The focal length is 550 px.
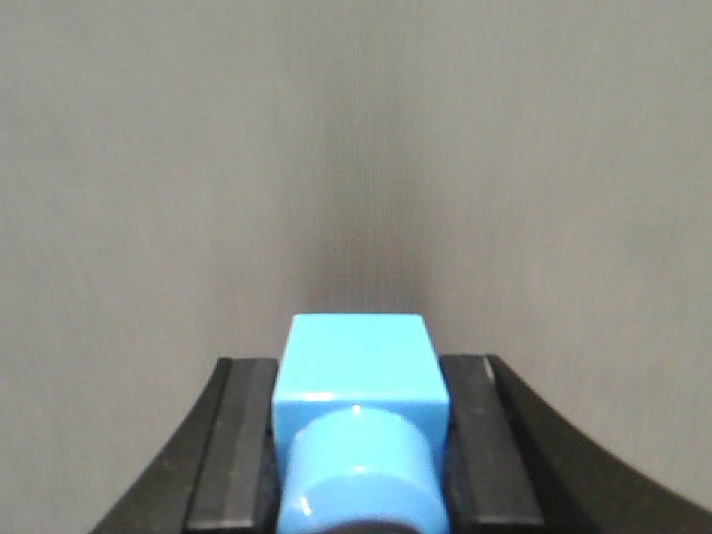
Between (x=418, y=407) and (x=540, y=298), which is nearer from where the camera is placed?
(x=418, y=407)

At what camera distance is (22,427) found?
0.264 metres

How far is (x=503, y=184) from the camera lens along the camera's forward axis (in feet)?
0.946

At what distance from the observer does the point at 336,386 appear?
0.088 m

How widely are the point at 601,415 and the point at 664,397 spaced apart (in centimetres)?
3.2

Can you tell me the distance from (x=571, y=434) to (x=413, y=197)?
0.213 meters

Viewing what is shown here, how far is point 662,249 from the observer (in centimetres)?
28.1

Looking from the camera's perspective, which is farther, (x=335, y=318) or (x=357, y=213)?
(x=357, y=213)

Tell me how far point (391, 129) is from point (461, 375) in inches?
8.52

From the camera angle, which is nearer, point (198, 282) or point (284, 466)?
point (284, 466)

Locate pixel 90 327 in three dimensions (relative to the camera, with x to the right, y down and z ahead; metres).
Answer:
(-0.129, 0.039, 0.273)

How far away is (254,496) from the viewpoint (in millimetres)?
76

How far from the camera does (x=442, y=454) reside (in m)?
0.089

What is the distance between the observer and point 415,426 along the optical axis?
0.088m

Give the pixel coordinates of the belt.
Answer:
(356, 146)

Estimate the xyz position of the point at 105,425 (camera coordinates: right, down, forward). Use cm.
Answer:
(-11.9, 8.5, 26.7)

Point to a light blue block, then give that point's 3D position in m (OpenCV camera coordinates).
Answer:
(358,356), at (0.001, 0.019, 0.096)

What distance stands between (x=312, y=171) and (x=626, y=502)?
242 mm

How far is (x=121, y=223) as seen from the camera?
283 millimetres
